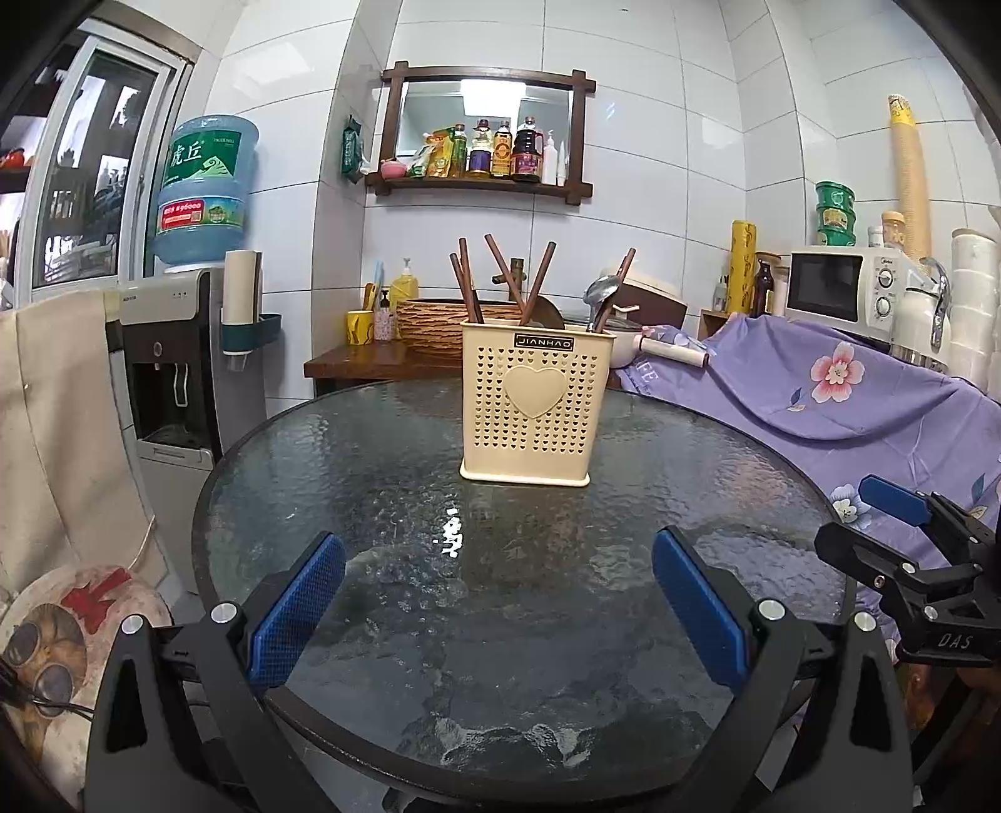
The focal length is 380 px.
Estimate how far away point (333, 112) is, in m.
0.72
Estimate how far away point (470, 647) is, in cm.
19.5
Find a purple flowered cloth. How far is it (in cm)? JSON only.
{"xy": [818, 413], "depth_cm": 65.6}
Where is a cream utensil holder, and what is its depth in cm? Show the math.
Pixel: (533, 385)
Endpoints: (462, 397), (600, 407)
Size in the image = sqrt((600 - 462)^2 + (407 - 397)^2) = 138 px
Real size: about 13.1 cm
Distance from the camera = focal length * real size / size in the image = 380 * 13.1 / 138 = 36.1 cm
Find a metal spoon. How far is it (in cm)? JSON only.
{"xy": [602, 289], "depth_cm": 38.5}
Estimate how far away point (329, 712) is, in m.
0.14
